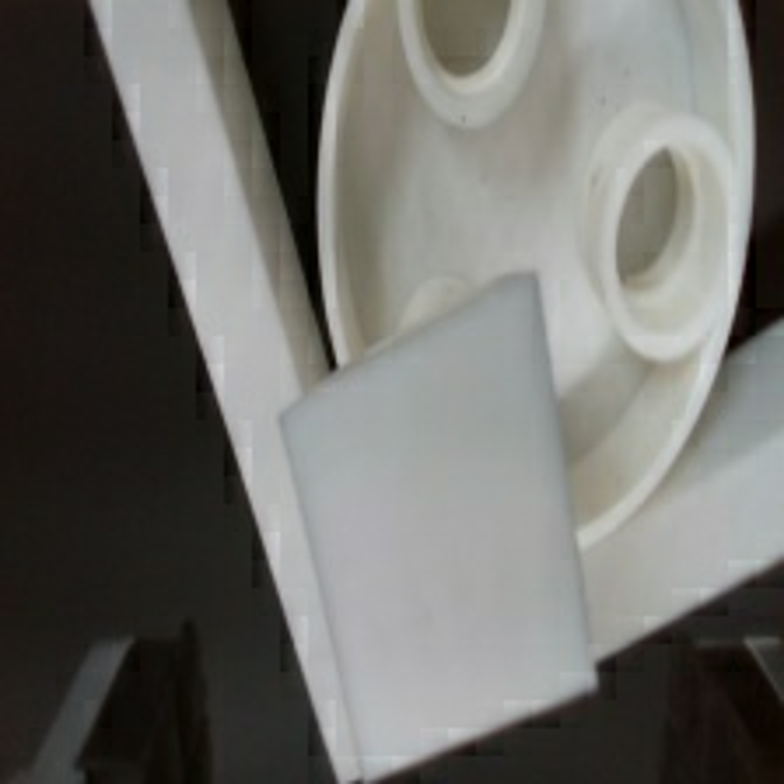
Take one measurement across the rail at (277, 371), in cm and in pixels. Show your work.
Real size: about 3.2 cm
Edge pixels: (213, 392), (323, 357)
Apparent size = sqrt((323 - 213)^2 + (392 - 357)^2) = 115 px
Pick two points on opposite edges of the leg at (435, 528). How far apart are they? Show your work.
Real size: about 3.5 cm
Edge pixels: (313, 556), (565, 499)
Apparent size = sqrt((565 - 313)^2 + (556 - 499)^2) = 258 px
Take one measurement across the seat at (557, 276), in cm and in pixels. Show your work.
Real size: about 9.8 cm
Edge pixels: (323, 276), (740, 276)
Apparent size = 740 - 323 = 417 px
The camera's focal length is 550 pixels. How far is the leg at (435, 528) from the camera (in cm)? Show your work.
Depth = focal length * real size / apparent size = 550 * 3.5 / 258 = 7.5 cm
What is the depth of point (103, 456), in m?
0.177
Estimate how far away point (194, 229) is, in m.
0.131
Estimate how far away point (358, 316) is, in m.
0.153
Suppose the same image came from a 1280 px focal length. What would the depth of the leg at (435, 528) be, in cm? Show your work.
Depth = focal length * real size / apparent size = 1280 * 3.5 / 258 = 17.4 cm
